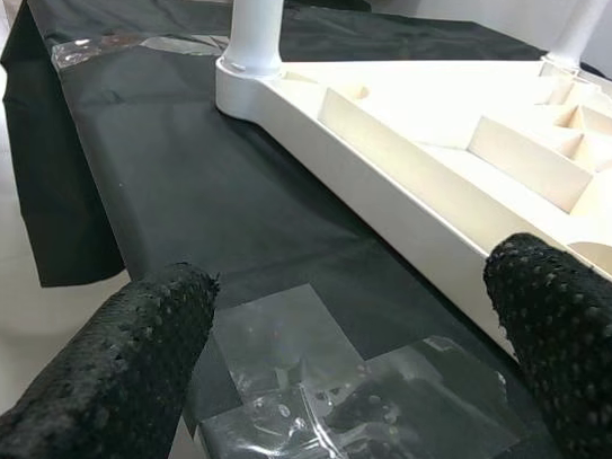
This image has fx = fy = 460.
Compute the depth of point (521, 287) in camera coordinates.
85 millimetres.

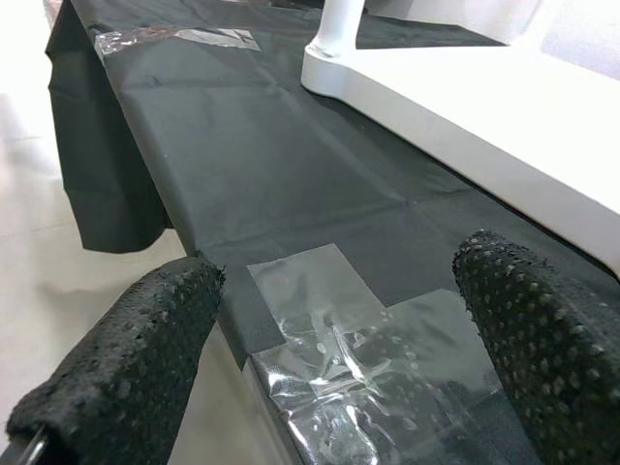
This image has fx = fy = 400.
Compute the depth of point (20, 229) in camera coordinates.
978 millimetres.

